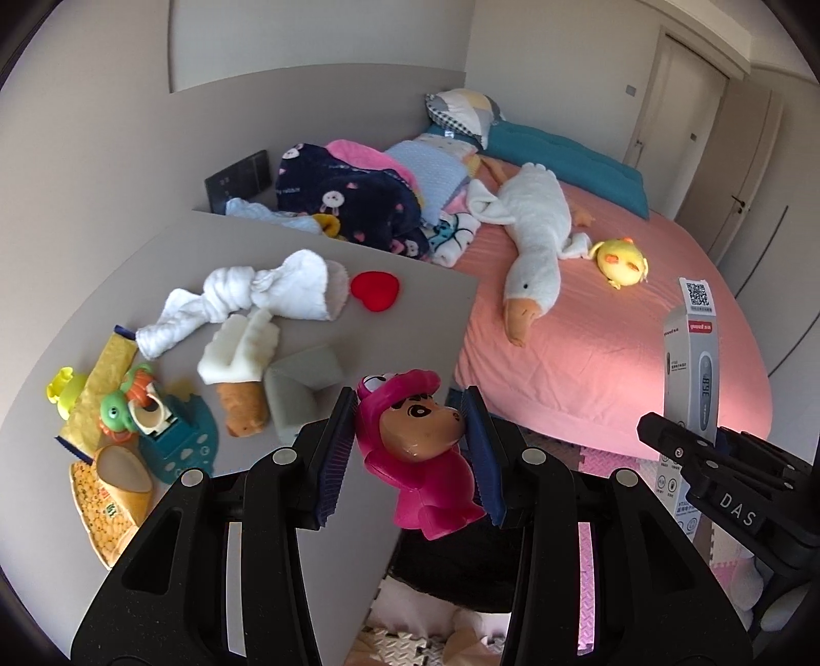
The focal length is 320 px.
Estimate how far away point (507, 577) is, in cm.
56.5
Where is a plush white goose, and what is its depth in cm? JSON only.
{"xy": [533, 240], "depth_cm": 81.3}
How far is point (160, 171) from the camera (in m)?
0.328
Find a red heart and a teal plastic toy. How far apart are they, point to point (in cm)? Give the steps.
Red heart: pixel (375, 290), depth ≈ 29.8 cm
Teal plastic toy: pixel (173, 440), depth ≈ 18.0 cm
Gap across the image ≈ 19.1 cm
Depth gap = 29.8 - 18.0 = 11.8 cm
Total distance = √(gap across the image² + depth gap²) = √(19.1² + 11.8²) = 22.5 cm
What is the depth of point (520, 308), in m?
0.689
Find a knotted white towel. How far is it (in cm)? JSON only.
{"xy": [240, 297], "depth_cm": 25.7}
